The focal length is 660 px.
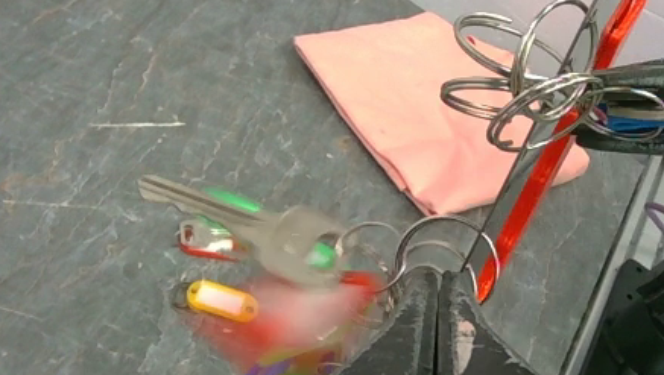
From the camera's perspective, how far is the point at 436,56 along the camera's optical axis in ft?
2.271

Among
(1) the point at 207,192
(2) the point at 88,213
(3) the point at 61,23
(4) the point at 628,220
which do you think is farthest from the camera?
(4) the point at 628,220

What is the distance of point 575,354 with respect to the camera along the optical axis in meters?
0.524

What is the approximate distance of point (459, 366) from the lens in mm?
89

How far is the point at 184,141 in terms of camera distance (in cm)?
55.3

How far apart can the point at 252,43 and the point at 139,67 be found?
0.369 ft

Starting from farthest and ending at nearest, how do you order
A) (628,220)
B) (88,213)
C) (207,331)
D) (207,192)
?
1. (628,220)
2. (207,192)
3. (88,213)
4. (207,331)

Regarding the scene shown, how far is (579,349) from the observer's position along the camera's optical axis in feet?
1.732

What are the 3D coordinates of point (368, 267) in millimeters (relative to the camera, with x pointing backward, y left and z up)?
(-525, -31, -64)

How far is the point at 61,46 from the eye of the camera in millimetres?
580

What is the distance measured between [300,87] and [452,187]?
0.173 metres

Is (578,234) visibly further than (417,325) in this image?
Yes

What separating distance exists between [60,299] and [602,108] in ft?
1.302

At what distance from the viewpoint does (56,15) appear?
0.599 m

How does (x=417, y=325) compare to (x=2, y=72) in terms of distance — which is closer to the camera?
(x=417, y=325)

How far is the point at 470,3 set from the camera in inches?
30.73

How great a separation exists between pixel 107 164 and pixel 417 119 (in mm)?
270

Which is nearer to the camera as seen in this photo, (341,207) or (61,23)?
(341,207)

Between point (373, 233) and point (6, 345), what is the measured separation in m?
0.263

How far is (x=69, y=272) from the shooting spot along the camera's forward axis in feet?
1.508

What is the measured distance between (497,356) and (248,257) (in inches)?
16.47

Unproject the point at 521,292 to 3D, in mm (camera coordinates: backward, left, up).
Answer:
(-552, -166, -91)

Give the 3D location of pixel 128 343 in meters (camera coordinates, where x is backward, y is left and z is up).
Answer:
(-0.440, 0.126, -0.099)
